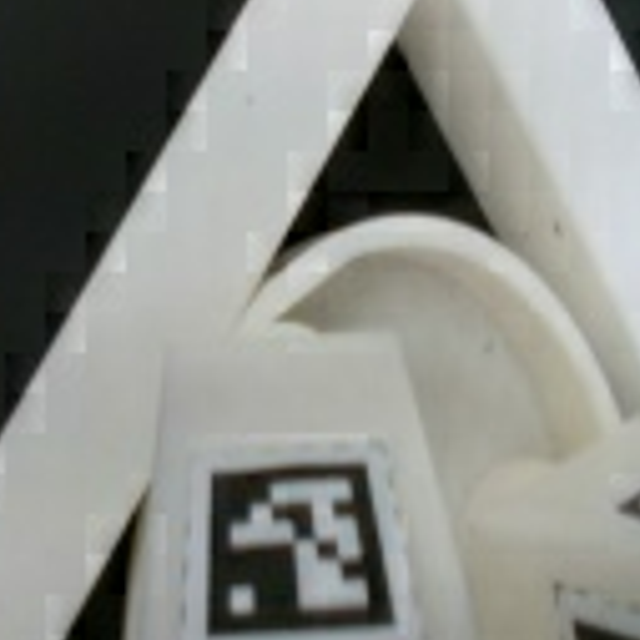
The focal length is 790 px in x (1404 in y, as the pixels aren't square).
Not the pixel distance, the real one: how far is the spot at pixel [632, 617] from the spot at pixel [83, 133]? (in cm)
=> 10.8 centimetres.
what is distance of the spot at pixel [83, 133] to the camera
(in cm)
=> 15.4 centimetres.
Taking depth into account, what's the distance between the spot at pixel [430, 284] and the spot at pixel [37, 158]? (in cm)
=> 7.8 centimetres.
depth from camera for the spot at pixel [37, 158]
(in cm)
=> 15.1 centimetres.
distance from camera to the spot at pixel [430, 284]? (in cm)
=> 15.7 centimetres.
For this image, determine the depth of the spot at pixel [496, 2]. (in cm)
=> 14.5 centimetres.
